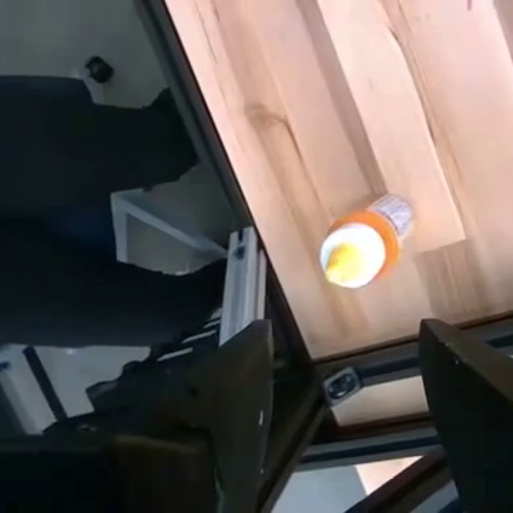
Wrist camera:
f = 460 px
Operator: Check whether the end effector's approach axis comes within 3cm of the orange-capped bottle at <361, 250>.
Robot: Yes.
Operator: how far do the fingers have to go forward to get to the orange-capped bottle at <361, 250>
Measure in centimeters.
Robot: 9.3
